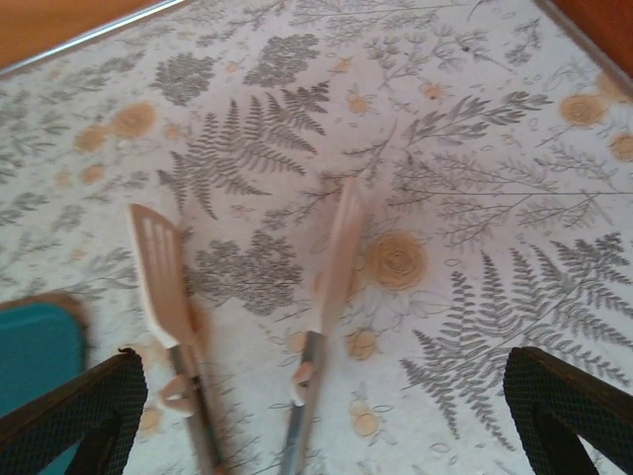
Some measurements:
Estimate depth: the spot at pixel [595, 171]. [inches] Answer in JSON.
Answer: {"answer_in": 9.9}
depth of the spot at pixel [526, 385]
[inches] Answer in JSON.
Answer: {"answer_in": 3.4}
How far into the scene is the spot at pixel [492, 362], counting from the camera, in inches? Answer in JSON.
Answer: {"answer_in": 8.5}
